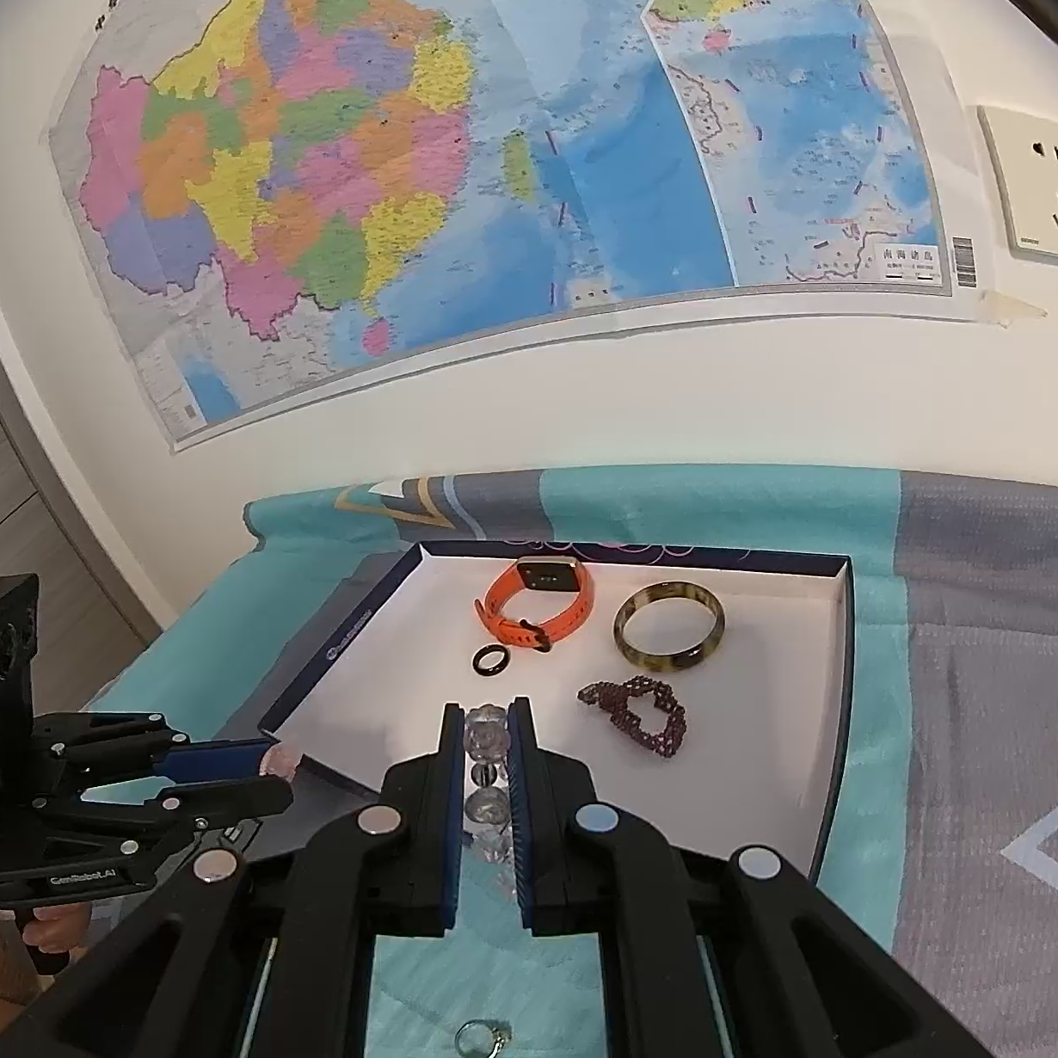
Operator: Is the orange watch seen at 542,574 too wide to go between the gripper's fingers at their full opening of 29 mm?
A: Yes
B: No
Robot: A
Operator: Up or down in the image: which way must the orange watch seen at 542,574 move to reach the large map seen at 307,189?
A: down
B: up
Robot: B
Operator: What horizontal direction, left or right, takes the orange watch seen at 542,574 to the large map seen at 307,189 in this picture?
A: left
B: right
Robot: A
